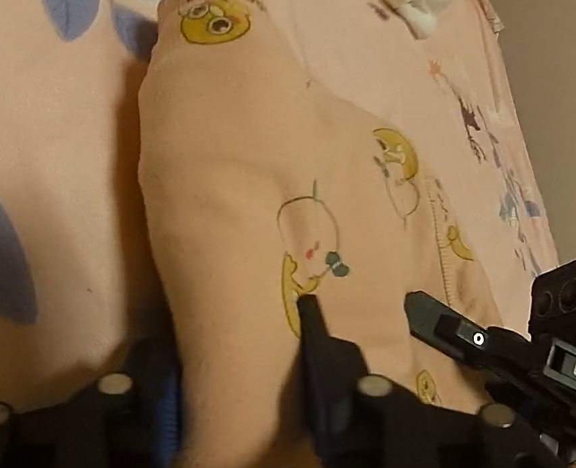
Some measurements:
Question: Tell me the distance from the viewpoint to the spot at pixel (234, 185).
A: 0.103 m
B: 0.225 m
C: 0.047 m
Answer: A

Question: Need depth of the spot at pixel (205, 146) from the camera.
A: 0.102 m
B: 0.263 m
C: 0.164 m
D: 0.064 m
Answer: A

Question: What's the distance from my viewpoint to the spot at pixel (474, 159)?
A: 0.404 m
B: 0.264 m
Answer: A

Question: Estimate the camera's range to the spot at pixel (189, 442).
A: 0.044 m
B: 0.082 m
Answer: B

Question: what is distance of the spot at pixel (154, 84) to the camera
A: 0.050 m
B: 0.024 m
C: 0.106 m
Answer: C

Question: From the camera, how far is the spot at pixel (148, 189)?
A: 0.101 m
B: 0.396 m
C: 0.200 m
D: 0.051 m
Answer: A

Question: Tell me how far into the scene the spot at pixel (277, 58) sits, measured from the camera.
A: 0.119 m
B: 0.238 m
C: 0.059 m
Answer: A

